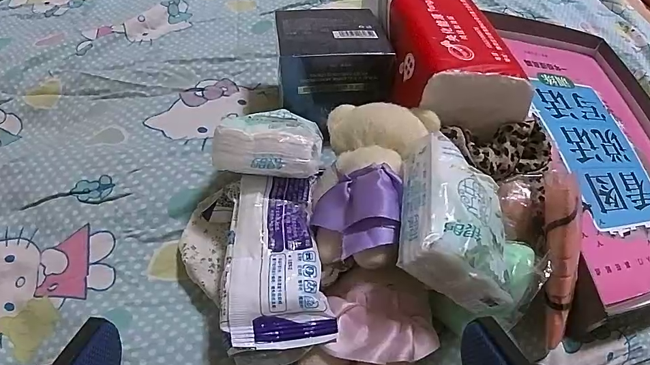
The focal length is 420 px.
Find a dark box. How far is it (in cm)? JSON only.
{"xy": [333, 60], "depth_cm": 25.1}
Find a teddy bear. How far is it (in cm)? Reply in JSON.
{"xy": [367, 244], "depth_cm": 18.1}
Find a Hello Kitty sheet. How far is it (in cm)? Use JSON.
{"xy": [12, 107], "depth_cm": 29.1}
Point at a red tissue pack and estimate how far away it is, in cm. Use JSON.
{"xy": [442, 39], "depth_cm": 22.6}
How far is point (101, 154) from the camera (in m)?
0.265
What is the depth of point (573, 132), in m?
0.306
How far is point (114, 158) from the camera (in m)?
0.262
